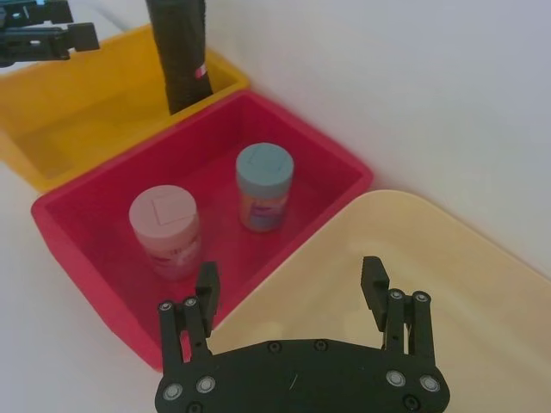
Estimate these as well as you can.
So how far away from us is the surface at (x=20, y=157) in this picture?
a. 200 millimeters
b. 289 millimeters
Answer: b.
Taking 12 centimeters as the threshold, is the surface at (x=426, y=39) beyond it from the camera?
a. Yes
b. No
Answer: a.
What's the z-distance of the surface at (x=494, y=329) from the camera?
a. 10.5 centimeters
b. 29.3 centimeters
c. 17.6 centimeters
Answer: b.
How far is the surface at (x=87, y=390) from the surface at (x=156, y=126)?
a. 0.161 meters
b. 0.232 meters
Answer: b.
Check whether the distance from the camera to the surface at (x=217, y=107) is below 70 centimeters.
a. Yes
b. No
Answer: a.
